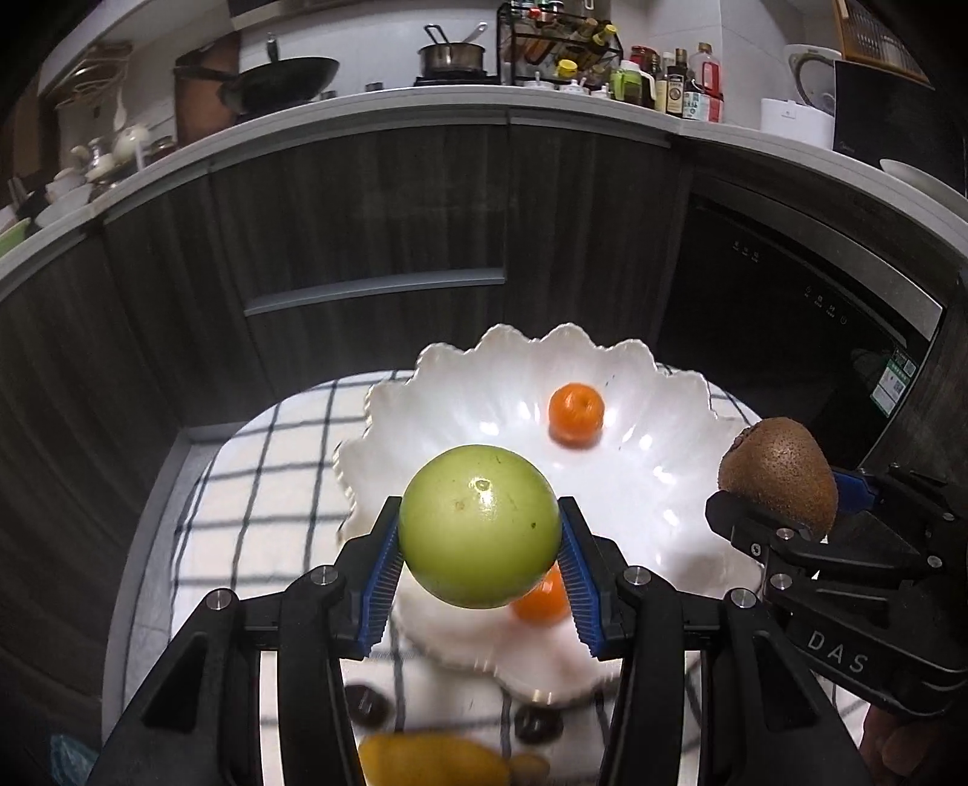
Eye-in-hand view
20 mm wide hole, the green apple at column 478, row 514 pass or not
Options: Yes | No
No
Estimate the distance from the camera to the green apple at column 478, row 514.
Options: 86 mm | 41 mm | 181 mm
86 mm
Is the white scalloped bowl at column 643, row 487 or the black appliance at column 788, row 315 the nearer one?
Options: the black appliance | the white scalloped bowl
the white scalloped bowl
